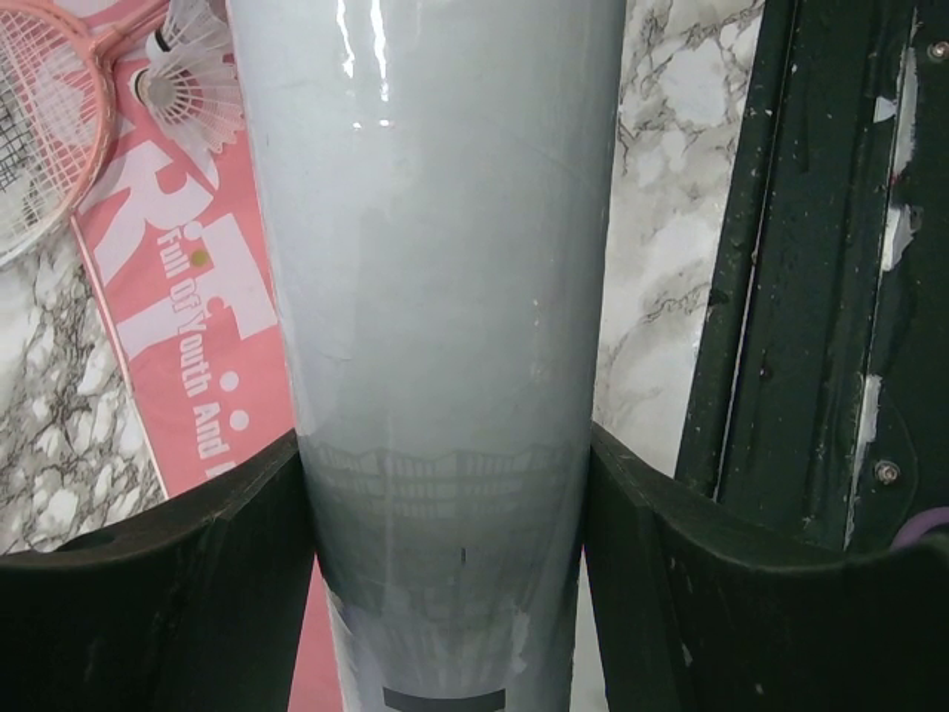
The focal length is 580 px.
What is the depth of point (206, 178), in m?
0.37
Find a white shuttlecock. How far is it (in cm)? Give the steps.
Pixel: (189, 89)
Endpoints: (164, 53), (232, 143)
Span in pixels = √((232 - 164)² + (143 - 53)²) = 113 px
Real span ≈ 7.5 cm
Distance = focal length · real span / span in pixels = 580 · 7.5 / 113 = 38.5 cm
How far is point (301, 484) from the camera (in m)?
0.12
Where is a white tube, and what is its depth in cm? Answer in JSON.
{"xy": [433, 134], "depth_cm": 7.7}
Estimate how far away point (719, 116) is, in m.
0.34
